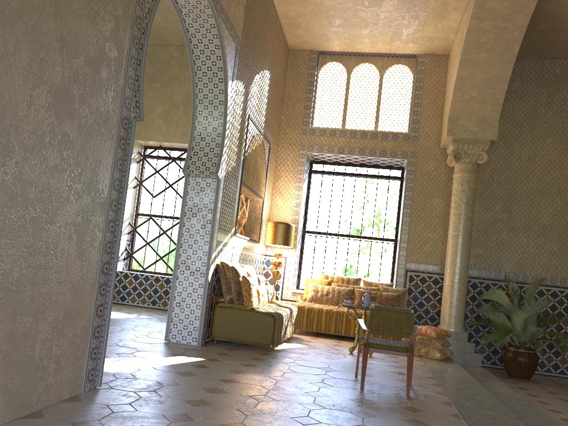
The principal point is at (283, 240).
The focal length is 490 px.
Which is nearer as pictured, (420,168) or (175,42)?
(420,168)

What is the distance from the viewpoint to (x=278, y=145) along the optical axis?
14.2 metres

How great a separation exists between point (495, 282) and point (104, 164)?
35.7 ft

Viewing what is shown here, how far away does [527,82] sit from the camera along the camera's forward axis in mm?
13188

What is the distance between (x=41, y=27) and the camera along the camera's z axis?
410 cm

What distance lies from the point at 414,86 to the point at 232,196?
6.84 metres

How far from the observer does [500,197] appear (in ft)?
42.9

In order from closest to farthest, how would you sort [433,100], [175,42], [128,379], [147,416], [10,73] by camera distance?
[10,73]
[147,416]
[128,379]
[433,100]
[175,42]

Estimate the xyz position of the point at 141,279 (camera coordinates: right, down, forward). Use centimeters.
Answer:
(-422, 115, 1455)

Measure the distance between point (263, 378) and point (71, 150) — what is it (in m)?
4.05

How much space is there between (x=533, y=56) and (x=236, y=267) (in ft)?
32.5

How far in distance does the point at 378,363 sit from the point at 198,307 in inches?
141

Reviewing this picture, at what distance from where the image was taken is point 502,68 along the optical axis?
37.3 ft

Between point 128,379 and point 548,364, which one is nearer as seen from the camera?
point 128,379

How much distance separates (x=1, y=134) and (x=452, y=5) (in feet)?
34.7

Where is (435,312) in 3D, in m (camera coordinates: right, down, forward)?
(4.05, 1.91, 13.12)

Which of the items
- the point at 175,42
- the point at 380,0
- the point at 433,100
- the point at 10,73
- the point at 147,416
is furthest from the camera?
the point at 175,42

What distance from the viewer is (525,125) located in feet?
43.0

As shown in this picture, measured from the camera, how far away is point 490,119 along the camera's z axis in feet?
40.0

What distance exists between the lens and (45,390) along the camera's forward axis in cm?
465

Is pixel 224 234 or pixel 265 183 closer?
pixel 224 234

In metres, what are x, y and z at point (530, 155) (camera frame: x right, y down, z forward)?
(6.55, -2.27, 13.04)

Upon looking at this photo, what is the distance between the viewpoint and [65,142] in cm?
457
